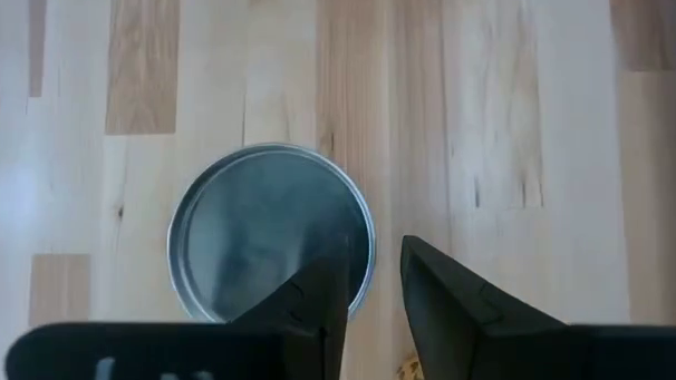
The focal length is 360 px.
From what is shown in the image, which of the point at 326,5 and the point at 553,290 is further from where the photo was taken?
the point at 326,5

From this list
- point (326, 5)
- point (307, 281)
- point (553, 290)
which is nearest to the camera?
point (307, 281)

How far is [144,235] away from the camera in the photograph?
21.9cm

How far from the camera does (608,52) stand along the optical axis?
0.681ft

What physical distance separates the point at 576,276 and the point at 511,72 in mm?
122

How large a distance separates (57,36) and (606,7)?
0.34 meters

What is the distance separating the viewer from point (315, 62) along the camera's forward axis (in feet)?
0.72

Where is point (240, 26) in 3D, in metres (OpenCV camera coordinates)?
(-0.061, -0.102, 0.226)

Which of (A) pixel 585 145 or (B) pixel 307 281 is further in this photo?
(A) pixel 585 145

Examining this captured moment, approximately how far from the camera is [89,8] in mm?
234

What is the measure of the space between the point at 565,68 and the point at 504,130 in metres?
0.05

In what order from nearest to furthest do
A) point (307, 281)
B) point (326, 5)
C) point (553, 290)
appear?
point (307, 281) < point (553, 290) < point (326, 5)

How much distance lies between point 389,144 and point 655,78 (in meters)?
0.16

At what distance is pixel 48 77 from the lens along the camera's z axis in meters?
0.23

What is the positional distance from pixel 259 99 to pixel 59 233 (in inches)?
5.83

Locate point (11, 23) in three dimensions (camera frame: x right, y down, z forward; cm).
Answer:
(-21.2, -10.8, 23.7)

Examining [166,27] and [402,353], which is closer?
[402,353]

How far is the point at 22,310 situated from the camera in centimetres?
22.0

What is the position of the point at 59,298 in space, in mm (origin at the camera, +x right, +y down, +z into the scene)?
(-169, 66, 219)

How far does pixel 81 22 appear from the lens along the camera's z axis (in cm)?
23.4

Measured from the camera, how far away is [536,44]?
0.693 feet

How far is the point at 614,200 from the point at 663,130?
49 mm

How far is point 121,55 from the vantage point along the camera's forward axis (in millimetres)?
230
